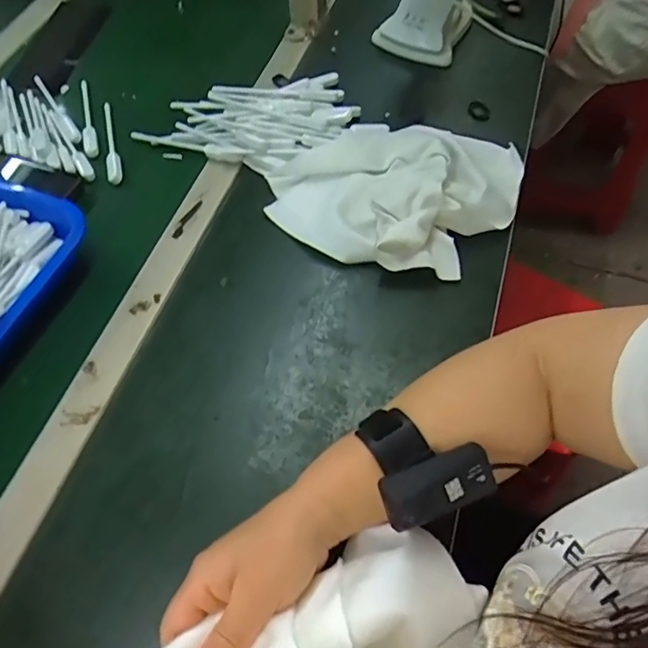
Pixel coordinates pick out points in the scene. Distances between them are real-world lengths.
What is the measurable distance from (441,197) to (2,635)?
483 millimetres

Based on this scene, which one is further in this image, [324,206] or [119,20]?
[119,20]

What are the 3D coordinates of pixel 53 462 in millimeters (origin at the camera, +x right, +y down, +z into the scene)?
(-218, 111, 410)

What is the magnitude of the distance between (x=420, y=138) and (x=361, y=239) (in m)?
0.149

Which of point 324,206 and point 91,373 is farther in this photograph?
point 324,206

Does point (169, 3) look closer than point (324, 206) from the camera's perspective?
No

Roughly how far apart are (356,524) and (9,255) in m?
0.410

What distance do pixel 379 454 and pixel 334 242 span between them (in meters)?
0.225

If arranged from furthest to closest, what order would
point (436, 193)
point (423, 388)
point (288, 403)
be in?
point (436, 193) > point (288, 403) > point (423, 388)

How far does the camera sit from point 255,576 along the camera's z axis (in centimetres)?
29.8

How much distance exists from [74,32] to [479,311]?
2.337ft

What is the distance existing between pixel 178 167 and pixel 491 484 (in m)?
0.478

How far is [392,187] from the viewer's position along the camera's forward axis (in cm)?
50.2

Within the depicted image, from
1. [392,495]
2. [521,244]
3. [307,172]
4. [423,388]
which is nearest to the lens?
[392,495]

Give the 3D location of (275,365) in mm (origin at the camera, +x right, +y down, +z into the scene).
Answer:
(-42, 36, 443)

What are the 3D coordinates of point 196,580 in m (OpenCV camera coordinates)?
(-0.076, 0.152, 0.302)

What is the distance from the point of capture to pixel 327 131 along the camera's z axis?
569 millimetres

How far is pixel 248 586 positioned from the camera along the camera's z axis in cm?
29.5

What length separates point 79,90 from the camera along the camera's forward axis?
26.25 inches

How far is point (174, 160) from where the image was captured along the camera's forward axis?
0.595 meters

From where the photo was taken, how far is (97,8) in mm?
762

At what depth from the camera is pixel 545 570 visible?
289 millimetres

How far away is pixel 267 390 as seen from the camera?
1.416 ft
